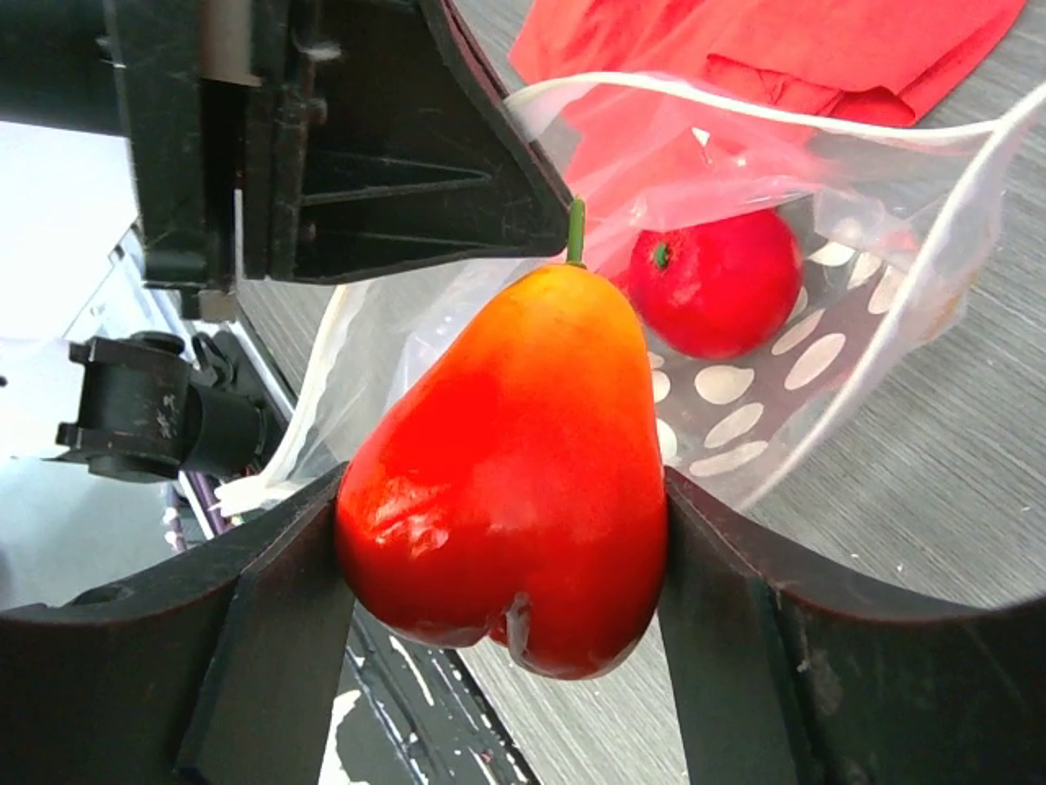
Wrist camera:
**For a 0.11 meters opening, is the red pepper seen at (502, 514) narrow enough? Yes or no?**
Yes

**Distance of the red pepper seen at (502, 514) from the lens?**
10.2 centimeters

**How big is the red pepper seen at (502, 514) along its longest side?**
7.4 centimeters

